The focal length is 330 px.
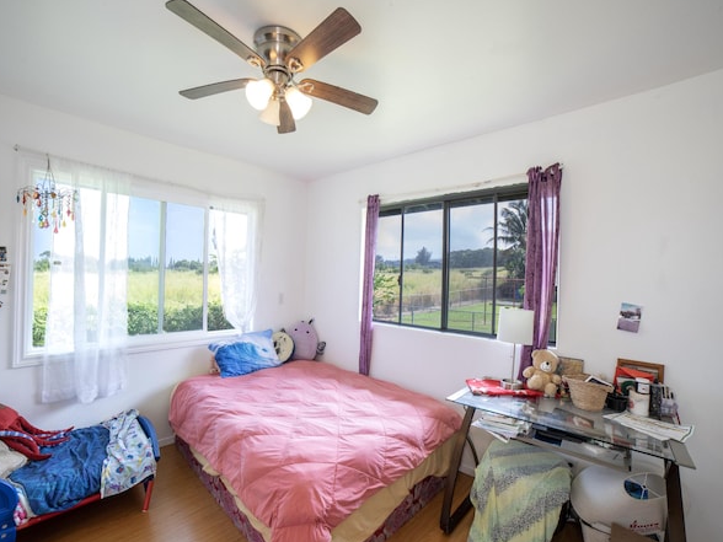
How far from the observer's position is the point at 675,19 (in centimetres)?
144

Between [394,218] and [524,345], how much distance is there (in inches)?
65.3

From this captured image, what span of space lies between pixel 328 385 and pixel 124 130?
8.68 feet

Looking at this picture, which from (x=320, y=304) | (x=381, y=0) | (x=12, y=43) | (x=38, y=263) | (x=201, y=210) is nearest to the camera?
(x=381, y=0)

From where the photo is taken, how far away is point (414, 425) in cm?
207

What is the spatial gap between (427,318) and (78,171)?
297 centimetres

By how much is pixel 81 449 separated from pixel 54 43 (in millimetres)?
2333

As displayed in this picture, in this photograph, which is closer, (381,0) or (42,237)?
(381,0)

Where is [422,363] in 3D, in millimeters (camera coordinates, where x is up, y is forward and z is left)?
(-791, 2838, -517)

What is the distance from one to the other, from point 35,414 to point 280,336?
1.93 meters

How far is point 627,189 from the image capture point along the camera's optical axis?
6.59ft

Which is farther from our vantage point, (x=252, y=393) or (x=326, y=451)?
(x=252, y=393)

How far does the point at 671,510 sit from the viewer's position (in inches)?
58.1

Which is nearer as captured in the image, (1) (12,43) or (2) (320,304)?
(1) (12,43)

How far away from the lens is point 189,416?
2.37 meters

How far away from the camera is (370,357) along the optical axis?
319 centimetres

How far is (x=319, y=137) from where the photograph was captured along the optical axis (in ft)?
8.75

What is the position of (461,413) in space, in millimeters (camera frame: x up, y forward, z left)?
(-1093, 2541, -764)

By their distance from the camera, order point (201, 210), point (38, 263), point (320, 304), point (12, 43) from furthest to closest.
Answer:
point (320, 304)
point (201, 210)
point (38, 263)
point (12, 43)

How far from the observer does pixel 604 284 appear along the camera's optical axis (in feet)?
6.81

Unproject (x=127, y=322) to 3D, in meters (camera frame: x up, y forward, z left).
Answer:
(-0.42, 2.61, 1.88)

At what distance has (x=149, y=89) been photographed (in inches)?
79.2

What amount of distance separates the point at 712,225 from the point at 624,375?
92cm
